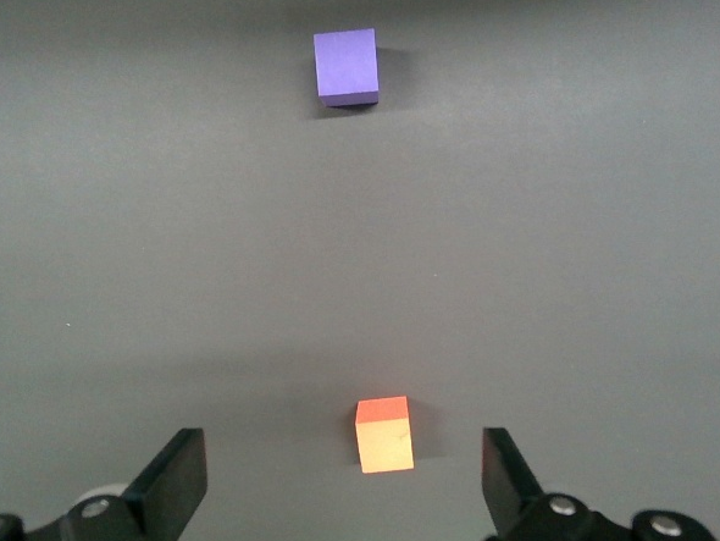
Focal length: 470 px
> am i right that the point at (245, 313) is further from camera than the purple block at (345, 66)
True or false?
True.
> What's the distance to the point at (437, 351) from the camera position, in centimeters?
57.9 cm.
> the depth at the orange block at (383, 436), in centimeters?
54.0 cm.
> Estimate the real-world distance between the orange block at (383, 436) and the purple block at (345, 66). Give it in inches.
15.9 in.
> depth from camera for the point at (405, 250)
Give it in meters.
0.562 m.
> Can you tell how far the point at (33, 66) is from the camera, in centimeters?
54.9 cm.
